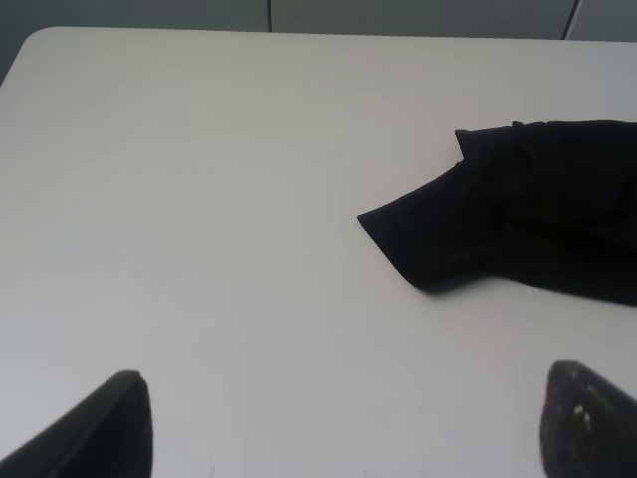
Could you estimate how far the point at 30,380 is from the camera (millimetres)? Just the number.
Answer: 394
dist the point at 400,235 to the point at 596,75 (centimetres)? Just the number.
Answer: 32.6
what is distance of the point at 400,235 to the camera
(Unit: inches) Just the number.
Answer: 18.9
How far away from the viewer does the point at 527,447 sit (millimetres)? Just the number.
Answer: 381
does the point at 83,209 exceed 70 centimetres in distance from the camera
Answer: No
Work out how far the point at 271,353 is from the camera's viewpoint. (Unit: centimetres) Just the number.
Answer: 41.5
